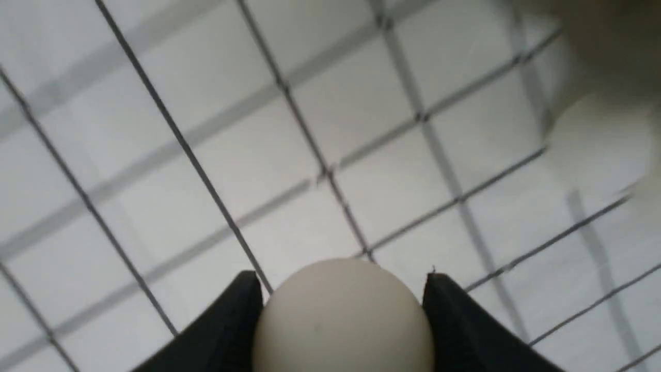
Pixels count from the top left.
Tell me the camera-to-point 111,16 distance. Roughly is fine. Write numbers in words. one hundred eighty-seven millimetres
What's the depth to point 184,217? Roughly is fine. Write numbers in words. two hundred seven millimetres
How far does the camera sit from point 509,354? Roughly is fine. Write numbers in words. seventy-nine millimetres
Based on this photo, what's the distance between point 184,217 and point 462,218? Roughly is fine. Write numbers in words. one hundred twenty-seven millimetres
